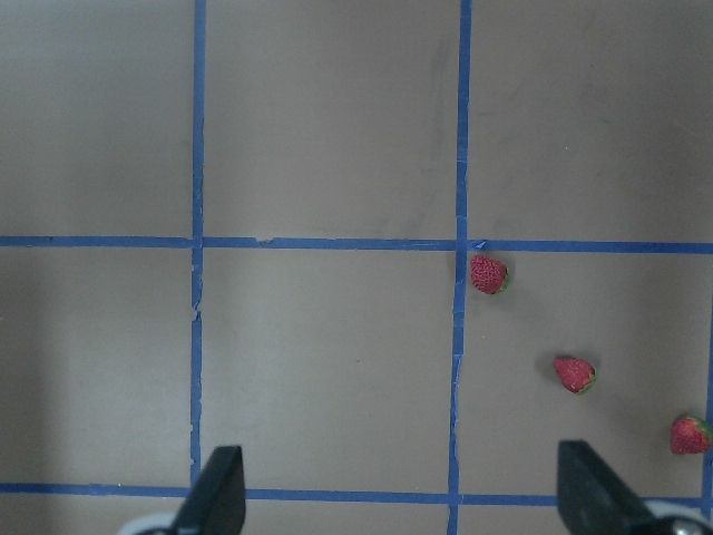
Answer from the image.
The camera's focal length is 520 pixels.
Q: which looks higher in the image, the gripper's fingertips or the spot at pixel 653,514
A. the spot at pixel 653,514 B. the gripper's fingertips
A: B
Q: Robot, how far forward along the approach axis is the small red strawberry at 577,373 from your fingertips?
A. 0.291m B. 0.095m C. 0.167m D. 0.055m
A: A
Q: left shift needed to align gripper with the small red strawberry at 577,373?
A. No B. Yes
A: A
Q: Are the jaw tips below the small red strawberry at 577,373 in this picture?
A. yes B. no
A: A
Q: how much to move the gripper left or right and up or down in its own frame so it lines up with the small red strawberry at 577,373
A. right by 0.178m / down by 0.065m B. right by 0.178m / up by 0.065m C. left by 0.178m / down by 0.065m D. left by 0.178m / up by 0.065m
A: A
